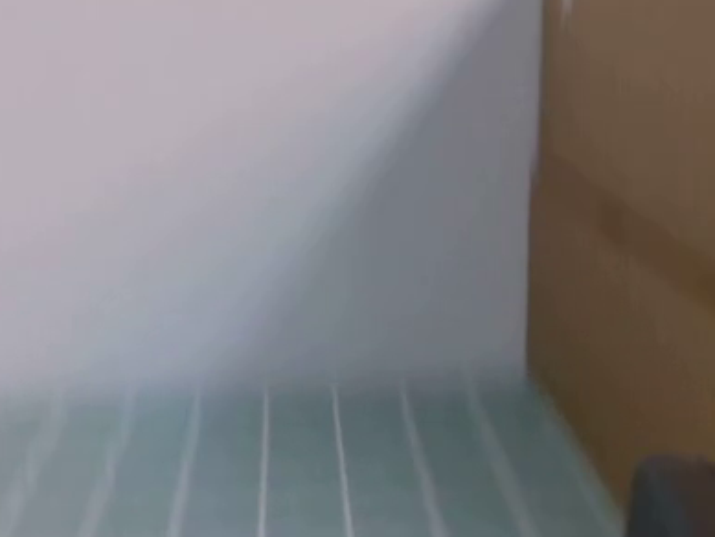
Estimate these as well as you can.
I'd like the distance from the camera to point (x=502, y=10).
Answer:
26.7 inches
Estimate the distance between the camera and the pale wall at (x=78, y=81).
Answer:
26.5 inches
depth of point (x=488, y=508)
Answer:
23.6 inches
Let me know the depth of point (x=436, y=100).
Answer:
27.3 inches
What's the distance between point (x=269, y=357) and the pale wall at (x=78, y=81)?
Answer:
8.4 inches
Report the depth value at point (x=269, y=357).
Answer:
29.0 inches
